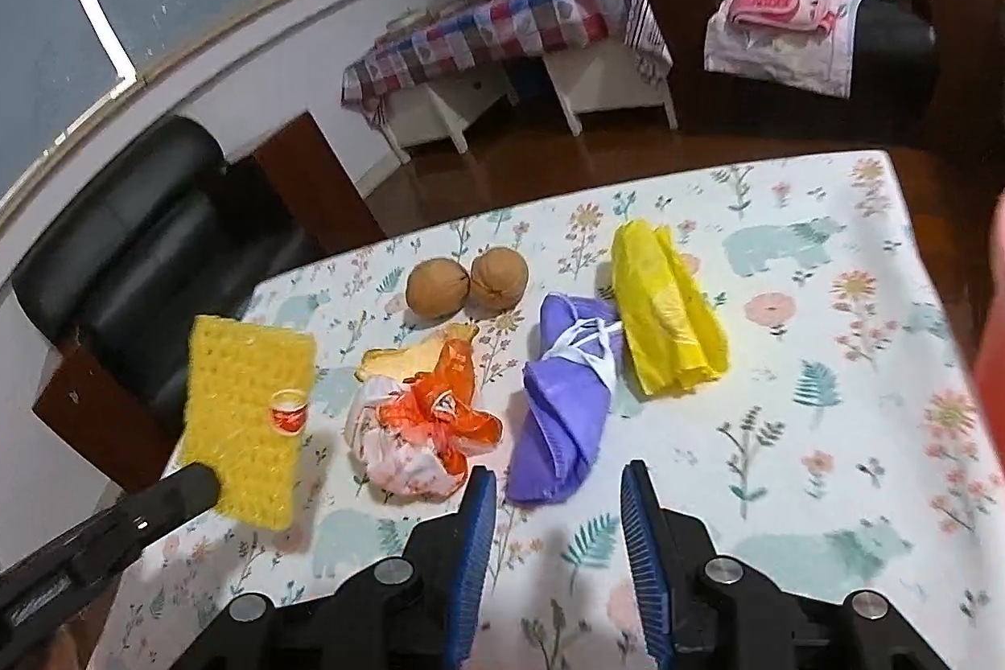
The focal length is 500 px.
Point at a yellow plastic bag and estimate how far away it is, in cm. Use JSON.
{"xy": [666, 329], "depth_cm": 19.9}
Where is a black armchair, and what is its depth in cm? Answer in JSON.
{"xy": [144, 273], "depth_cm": 99.9}
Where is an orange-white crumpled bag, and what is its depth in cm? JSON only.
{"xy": [425, 431], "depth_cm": 19.2}
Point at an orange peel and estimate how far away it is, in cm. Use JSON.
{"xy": [409, 359], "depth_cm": 25.7}
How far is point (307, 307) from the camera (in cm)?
36.4
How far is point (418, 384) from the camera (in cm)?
19.9
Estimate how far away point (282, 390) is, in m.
0.166
